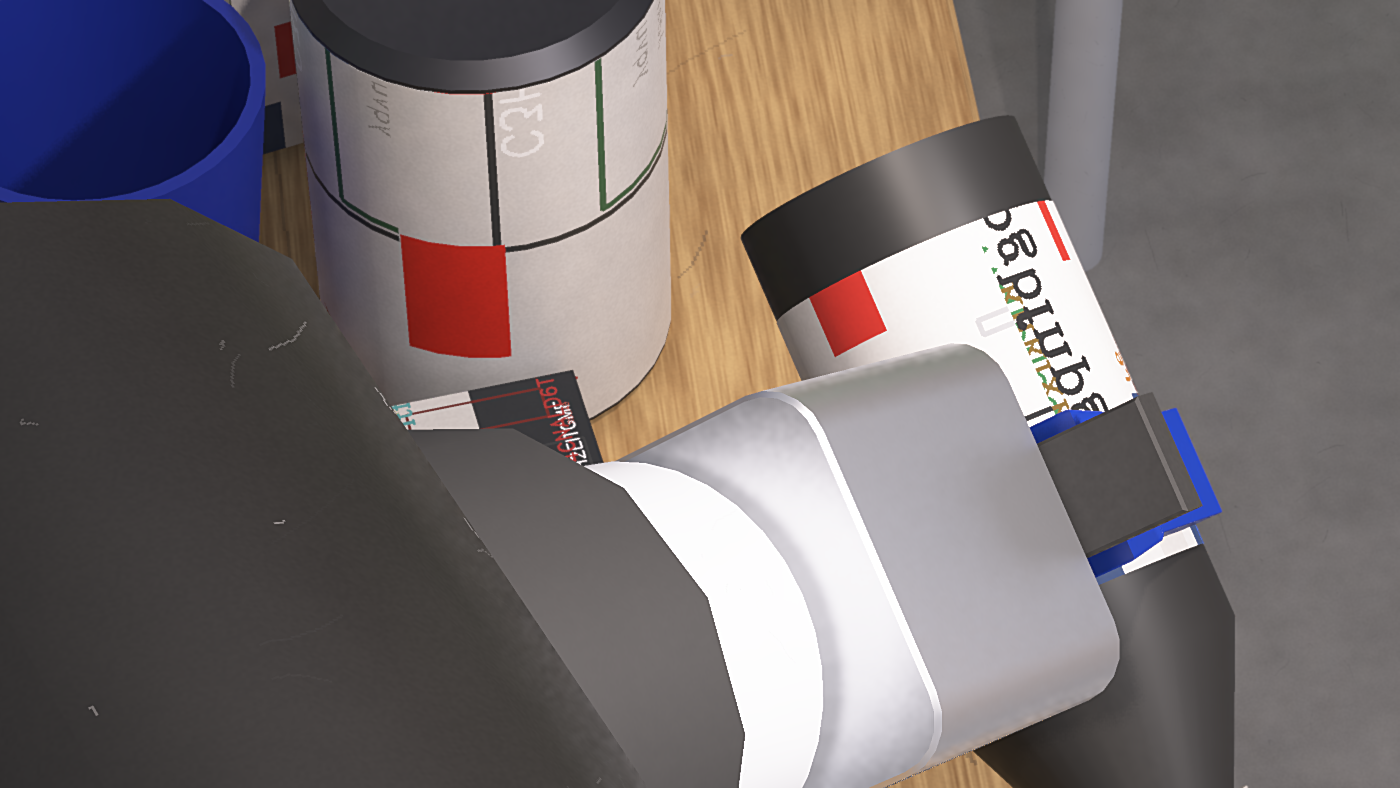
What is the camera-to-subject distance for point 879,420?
62.1 cm

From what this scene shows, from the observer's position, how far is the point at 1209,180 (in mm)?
2059

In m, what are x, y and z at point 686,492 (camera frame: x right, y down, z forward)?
(-0.002, 0.013, 0.608)

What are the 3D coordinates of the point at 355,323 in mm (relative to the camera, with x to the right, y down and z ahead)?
(-71, -14, 935)

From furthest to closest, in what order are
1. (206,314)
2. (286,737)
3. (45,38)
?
(45,38) > (206,314) > (286,737)

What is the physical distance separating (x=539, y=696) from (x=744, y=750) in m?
0.093

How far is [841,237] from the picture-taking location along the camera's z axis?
71.1 cm

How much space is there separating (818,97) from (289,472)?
20.44 inches

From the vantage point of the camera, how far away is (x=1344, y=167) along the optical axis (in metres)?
2.063

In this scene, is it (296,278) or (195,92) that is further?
(195,92)

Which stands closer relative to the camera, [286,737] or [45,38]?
[286,737]

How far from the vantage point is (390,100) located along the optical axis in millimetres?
875

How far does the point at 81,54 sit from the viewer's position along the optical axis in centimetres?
92.3

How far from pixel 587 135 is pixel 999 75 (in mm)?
1232

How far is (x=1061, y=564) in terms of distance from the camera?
645 millimetres

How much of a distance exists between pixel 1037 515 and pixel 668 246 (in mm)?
311

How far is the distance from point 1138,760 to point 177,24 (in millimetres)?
301

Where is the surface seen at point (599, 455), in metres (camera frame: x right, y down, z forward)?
(-0.020, 0.012, 0.912)

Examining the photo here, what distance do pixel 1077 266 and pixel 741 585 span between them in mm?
145

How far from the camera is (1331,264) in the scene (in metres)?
2.023

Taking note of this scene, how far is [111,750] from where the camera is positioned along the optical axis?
0.475 m

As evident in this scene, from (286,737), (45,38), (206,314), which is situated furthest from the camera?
(45,38)
